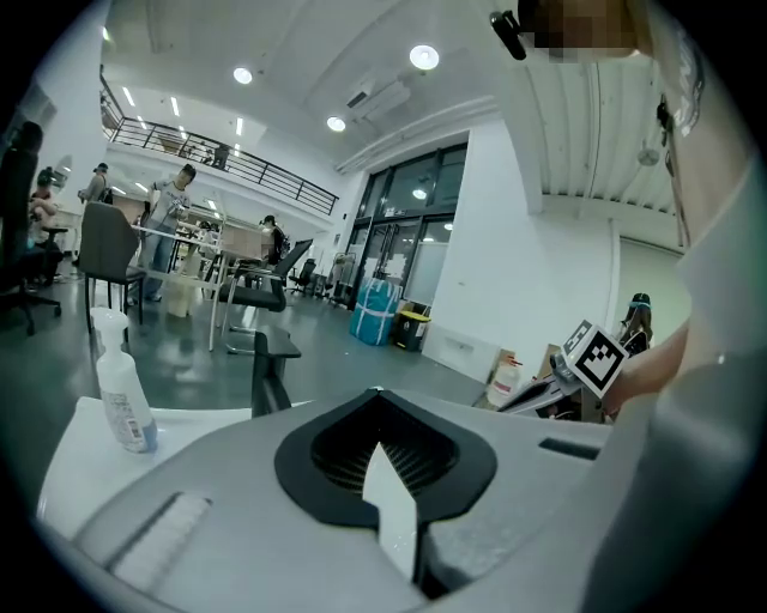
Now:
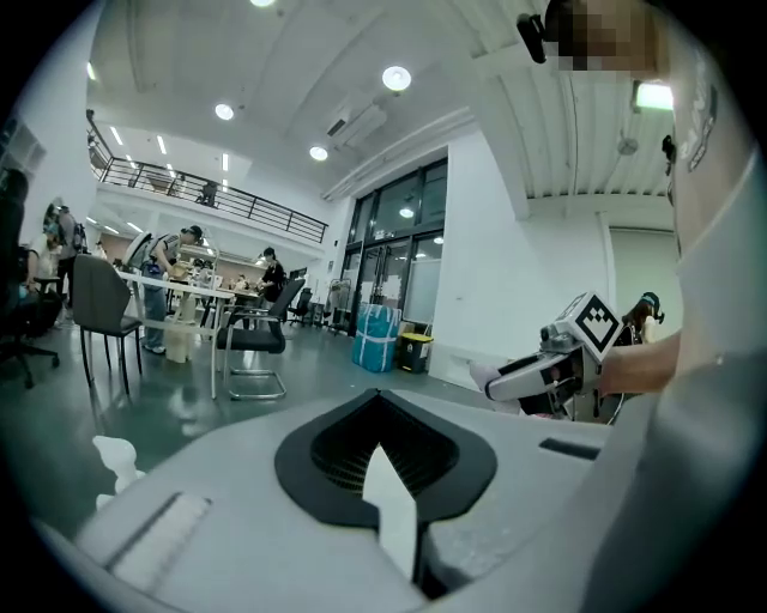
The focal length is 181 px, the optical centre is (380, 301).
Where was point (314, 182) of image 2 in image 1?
[329, 153]
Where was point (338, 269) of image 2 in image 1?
[344, 243]
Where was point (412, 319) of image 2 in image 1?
[413, 298]
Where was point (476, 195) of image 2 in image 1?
[492, 184]
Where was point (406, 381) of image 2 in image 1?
[400, 358]
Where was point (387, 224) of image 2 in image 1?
[398, 202]
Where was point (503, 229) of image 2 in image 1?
[514, 220]
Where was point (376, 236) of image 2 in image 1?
[386, 213]
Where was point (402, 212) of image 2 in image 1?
[415, 192]
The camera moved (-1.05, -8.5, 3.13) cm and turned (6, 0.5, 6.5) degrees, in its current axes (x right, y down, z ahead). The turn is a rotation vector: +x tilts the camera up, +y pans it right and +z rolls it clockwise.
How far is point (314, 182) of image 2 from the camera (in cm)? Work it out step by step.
In image 1: (329, 153)
Lens distortion: too large to triangulate
Estimated depth ≈ 582.1 cm
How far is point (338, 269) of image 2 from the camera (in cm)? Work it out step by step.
In image 1: (344, 243)
Lens distortion: small
Without the rotation = (344, 243) rotated by (-6, -0.5, -6.5) degrees = (338, 268)
Parallax in y = 268 − 269 = -1 px, too small to triangulate
Estimated depth ≈ 563.0 cm
